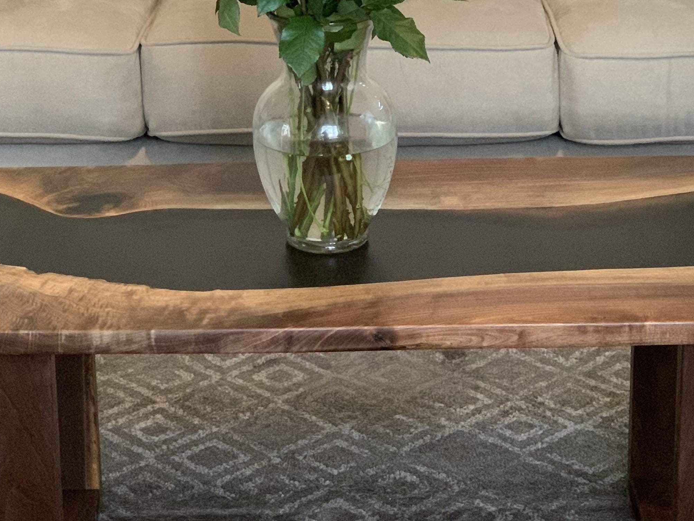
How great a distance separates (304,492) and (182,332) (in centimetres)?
57

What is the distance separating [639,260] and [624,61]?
27.0 inches

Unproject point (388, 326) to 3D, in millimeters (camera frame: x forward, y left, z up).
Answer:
(1338, -38, -60)

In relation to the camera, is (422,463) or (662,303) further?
(422,463)

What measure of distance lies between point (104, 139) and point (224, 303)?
2.64ft

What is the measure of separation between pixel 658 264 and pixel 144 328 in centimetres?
51

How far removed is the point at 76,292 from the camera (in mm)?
1409

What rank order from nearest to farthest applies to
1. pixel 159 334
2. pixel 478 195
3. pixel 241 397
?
pixel 159 334
pixel 478 195
pixel 241 397

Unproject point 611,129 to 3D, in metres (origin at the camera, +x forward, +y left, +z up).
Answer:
(2.11, -0.39, 0.19)

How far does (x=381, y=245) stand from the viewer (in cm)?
152

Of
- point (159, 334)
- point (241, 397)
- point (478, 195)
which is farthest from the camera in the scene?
point (241, 397)

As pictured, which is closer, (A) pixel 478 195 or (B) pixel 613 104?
(A) pixel 478 195

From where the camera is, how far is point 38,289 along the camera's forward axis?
1.42m

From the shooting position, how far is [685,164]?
66.5 inches

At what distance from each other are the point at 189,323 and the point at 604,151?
989mm

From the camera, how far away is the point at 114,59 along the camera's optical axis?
6.85ft

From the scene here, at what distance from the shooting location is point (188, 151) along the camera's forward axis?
216cm

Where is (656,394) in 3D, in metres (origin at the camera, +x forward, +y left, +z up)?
(1.71, -0.36, -0.16)

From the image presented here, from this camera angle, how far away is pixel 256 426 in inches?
78.7

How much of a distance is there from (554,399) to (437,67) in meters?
0.50

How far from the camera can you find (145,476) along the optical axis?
1886 mm

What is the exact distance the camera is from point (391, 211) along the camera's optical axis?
160cm
